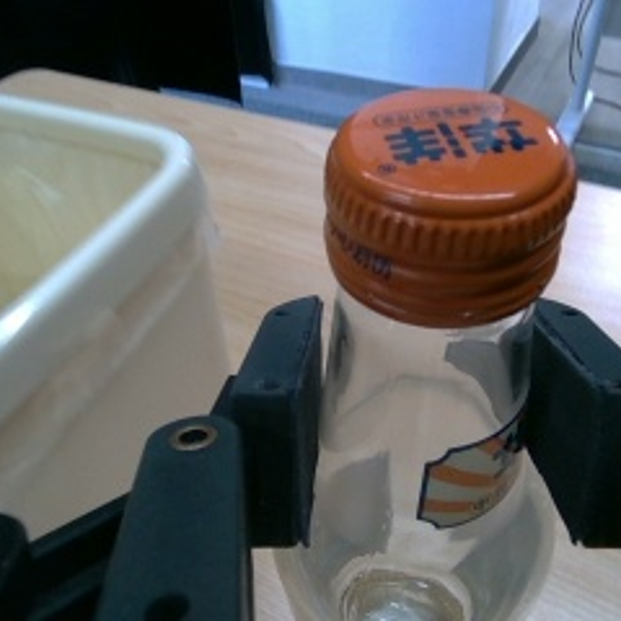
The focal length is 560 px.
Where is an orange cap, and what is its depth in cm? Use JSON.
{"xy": [451, 164], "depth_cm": 6.8}
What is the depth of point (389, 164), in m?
0.067
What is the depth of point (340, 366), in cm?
8.5
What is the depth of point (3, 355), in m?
0.125
